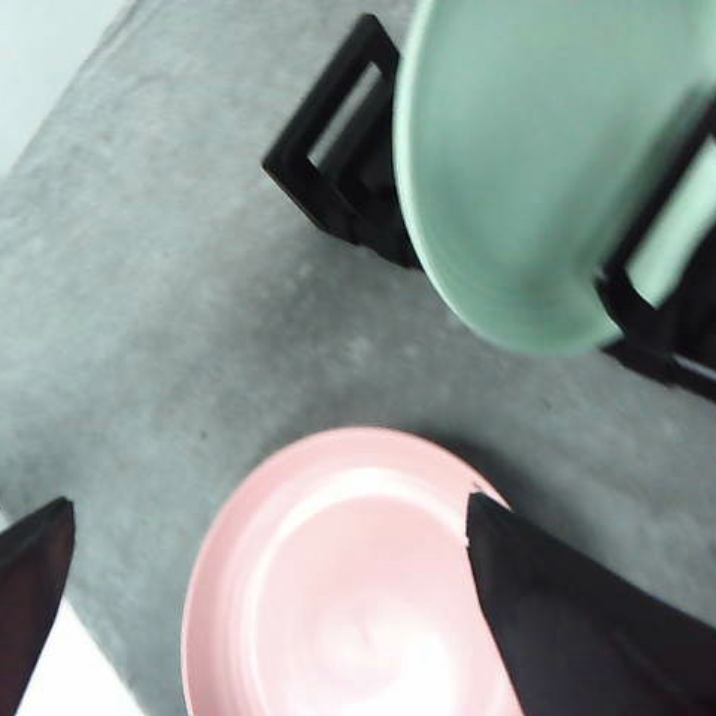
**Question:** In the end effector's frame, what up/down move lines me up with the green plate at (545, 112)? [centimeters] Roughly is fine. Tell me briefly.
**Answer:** Go 6 cm up.

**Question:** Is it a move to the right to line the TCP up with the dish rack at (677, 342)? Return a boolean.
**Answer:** true

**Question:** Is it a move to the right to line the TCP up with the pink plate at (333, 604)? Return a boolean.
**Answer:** true

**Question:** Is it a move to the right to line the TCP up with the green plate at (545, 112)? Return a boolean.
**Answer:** true

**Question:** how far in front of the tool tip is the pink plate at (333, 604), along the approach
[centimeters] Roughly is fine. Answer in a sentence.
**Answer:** The axial distance from the jaws to the pink plate at (333, 604) is 19 cm.

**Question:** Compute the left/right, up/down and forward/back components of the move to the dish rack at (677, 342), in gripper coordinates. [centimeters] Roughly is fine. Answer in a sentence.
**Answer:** It's 18 cm right, 3 cm down and 18 cm forward in the gripper's frame.

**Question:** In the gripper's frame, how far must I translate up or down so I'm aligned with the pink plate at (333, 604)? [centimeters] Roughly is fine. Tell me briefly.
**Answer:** Shift 18 cm down.

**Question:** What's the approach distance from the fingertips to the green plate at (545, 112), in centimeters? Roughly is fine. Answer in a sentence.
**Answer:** In the gripper's forward direction, the gap from the tips to the green plate at (545, 112) measures 20 cm.

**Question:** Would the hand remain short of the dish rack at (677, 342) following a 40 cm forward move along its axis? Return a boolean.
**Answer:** false

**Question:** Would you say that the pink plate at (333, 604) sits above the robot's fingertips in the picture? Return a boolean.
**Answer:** False.

